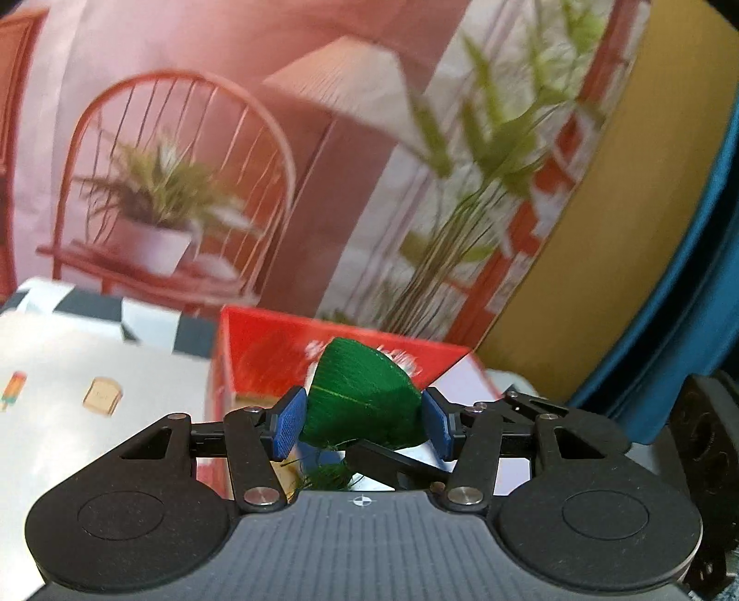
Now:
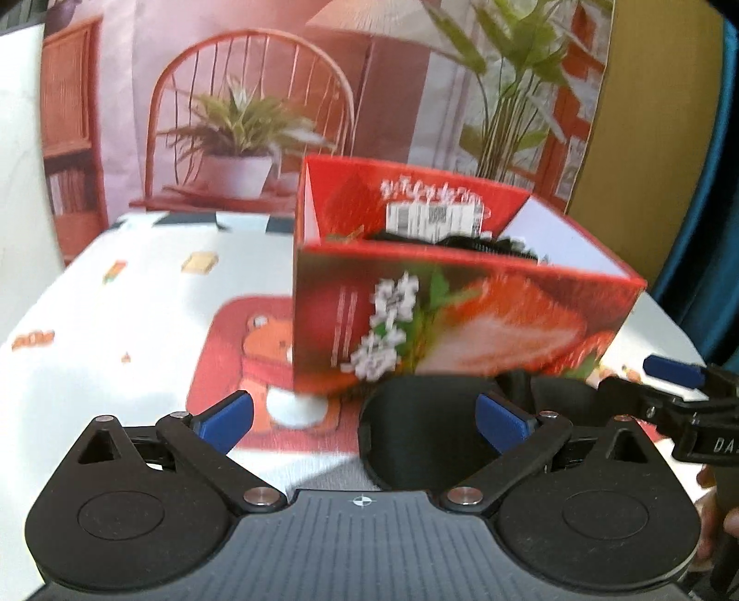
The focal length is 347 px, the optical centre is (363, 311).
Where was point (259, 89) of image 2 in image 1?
[191, 152]
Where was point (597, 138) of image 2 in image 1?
[545, 256]
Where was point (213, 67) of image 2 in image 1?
[145, 112]
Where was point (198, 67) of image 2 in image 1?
[130, 107]
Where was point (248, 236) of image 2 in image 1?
[154, 356]
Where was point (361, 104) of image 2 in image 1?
[302, 191]
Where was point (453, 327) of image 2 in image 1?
hidden
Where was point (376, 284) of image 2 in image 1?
hidden
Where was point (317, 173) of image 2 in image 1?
[237, 324]
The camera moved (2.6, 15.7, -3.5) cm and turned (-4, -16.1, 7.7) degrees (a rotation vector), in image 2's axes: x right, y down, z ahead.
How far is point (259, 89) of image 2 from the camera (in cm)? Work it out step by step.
Match in image 1: (191, 152)
Lens distortion: too large to triangulate
Depth ~ 50.8 cm
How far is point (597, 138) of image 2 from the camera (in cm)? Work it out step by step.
Match in image 1: (545, 256)
Lens distortion: too large to triangulate
Depth ~ 56.5 cm
